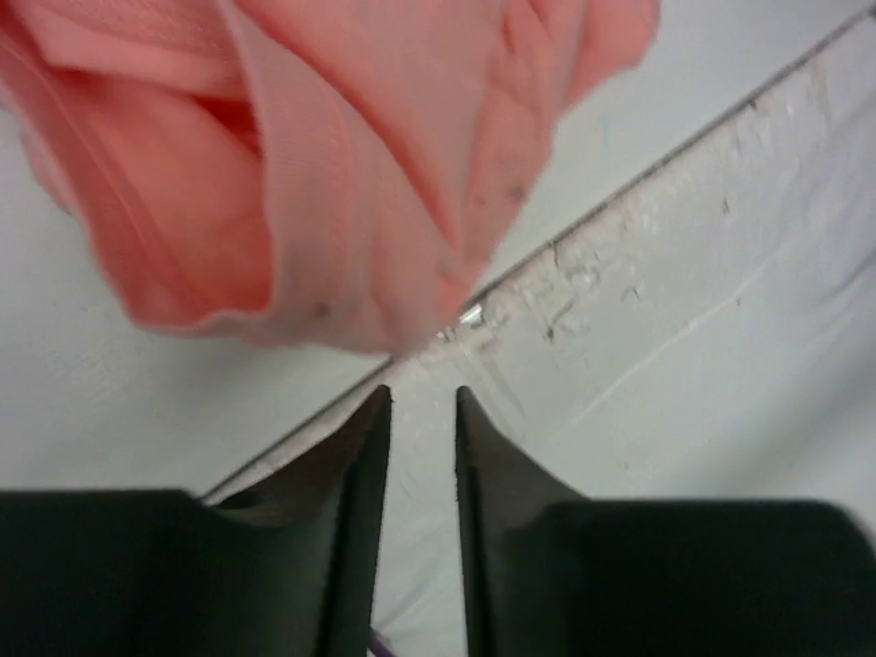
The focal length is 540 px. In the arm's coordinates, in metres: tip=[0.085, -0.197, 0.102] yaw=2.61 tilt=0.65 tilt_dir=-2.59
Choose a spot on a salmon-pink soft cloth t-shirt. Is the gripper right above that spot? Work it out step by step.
Salmon-pink soft cloth t-shirt: pixel (284, 171)
Where the gripper would land: (350, 331)
Offset right in the image ≈ -0.033 m
Offset up in the image ≈ 0.065 m
Image right, in the arm's axes = (cos(yaw), sin(yaw)) = (cos(2.61), sin(2.61)) = (-0.862, 0.507)
Image up, in the arm's axes = (-sin(yaw), cos(yaw)) = (-0.507, -0.862)
Move = offset right * image right + offset up * image up = -0.033 * (-0.862, 0.507) + 0.065 * (-0.507, -0.862) = (-0.005, -0.073) m
Target = tip + move = (0.085, -0.197) + (-0.005, -0.073) = (0.080, -0.270) m
Distance to move = sqrt((-0.005)^2 + (-0.073)^2) = 0.073 m
Lined up (within 0.02 m)? 0.073 >= 0.02, so no
